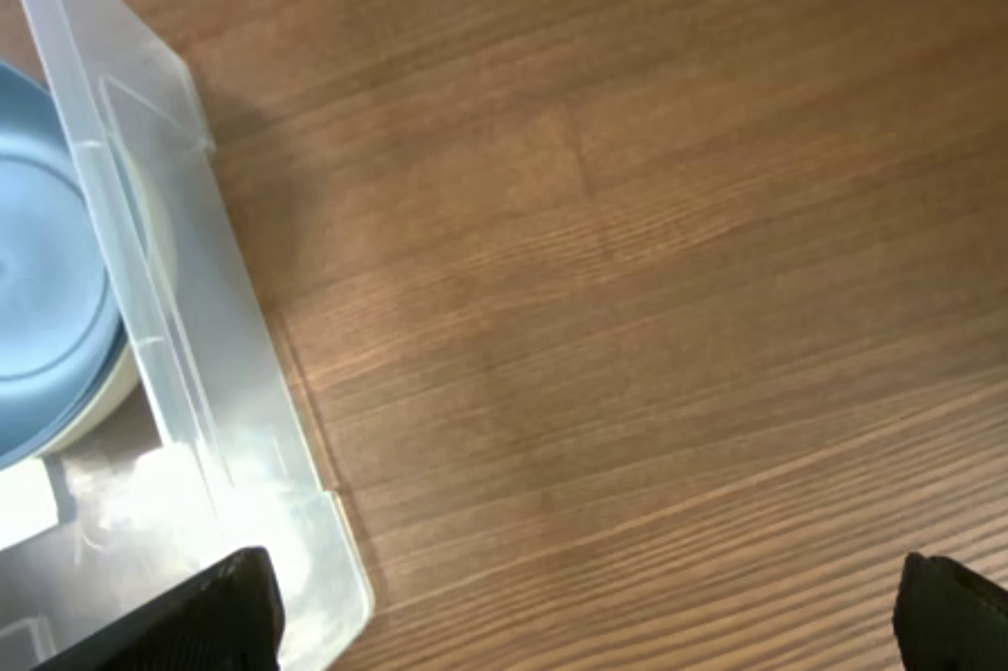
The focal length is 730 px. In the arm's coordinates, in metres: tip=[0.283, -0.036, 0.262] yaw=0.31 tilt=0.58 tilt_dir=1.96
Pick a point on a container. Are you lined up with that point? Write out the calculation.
Container: at (41, 546)
Going straight down, the gripper lands at: (635, 472)
Error right in the picture ≈ -0.314 m
Error up in the picture ≈ -0.042 m
Picture right, in the arm's axes = (cos(yaw), sin(yaw)) = (cos(0.31), sin(0.31)) = (0.952, 0.305)
Picture up, in the arm's axes = (-sin(yaw), cos(yaw)) = (-0.305, 0.952)
Move = error right * picture right + error up * picture up = -0.314 * (0.952, 0.305) + (-0.042) * (-0.305, 0.952) = (-0.286, -0.136) m
Goal = tip + move = (0.283, -0.036) + (-0.286, -0.136) = (-0.003, -0.172) m
Distance to move = sqrt((-0.286)^2 + (-0.136)^2) = 0.317 m
Lined up (within 0.02 m)? 0.317 >= 0.02, so no
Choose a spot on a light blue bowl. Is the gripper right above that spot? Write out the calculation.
Light blue bowl: at (7, 313)
Going straight down, the gripper lands at: (635, 472)
Error right in the picture ≈ -0.326 m
Error up in the picture ≈ 0.078 m
Picture right, in the arm's axes = (cos(yaw), sin(yaw)) = (cos(0.31), sin(0.31)) = (0.952, 0.305)
Picture up, in the arm's axes = (-sin(yaw), cos(yaw)) = (-0.305, 0.952)
Move = error right * picture right + error up * picture up = -0.326 * (0.952, 0.305) + 0.078 * (-0.305, 0.952) = (-0.334, -0.025) m
Goal = tip + move = (0.283, -0.036) + (-0.334, -0.025) = (-0.051, -0.061) m
Distance to move = sqrt((-0.334)^2 + (-0.025)^2) = 0.335 m
Lined up (within 0.02 m)? 0.335 >= 0.02, so no
